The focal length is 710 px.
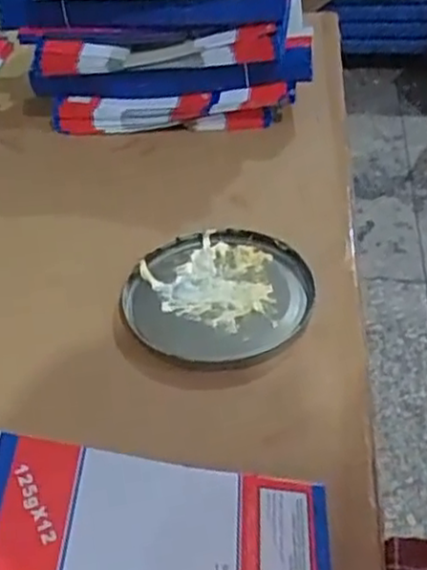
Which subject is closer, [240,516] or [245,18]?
[240,516]

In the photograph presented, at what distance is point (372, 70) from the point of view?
2.552 m

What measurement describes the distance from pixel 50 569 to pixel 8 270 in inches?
20.43

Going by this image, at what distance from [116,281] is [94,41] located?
0.294 metres

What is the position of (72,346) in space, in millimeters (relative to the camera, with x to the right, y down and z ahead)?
(-193, 84, 958)

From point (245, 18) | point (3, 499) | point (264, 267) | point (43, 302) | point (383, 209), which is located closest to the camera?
point (3, 499)

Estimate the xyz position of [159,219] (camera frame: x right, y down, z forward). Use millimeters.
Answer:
(-72, -87, 930)

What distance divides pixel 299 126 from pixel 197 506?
540mm

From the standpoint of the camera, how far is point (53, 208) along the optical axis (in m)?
0.838

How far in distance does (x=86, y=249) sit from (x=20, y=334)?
0.184m

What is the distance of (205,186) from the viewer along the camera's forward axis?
2.985 ft

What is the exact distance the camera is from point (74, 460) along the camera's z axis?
0.432 metres

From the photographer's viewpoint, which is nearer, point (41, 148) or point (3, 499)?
point (3, 499)

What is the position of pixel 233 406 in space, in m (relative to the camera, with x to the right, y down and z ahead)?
(0.016, 0.096, 0.559)

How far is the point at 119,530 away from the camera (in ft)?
1.342

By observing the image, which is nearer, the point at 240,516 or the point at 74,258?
the point at 240,516

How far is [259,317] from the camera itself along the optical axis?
2.025ft

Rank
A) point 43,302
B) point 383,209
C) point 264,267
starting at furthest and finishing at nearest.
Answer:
point 383,209, point 43,302, point 264,267

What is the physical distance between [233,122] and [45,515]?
56.5 cm

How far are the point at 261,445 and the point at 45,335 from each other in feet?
1.585

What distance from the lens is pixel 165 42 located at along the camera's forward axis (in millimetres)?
816

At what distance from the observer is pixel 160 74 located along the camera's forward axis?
0.820 metres

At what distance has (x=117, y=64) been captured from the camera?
2.685ft
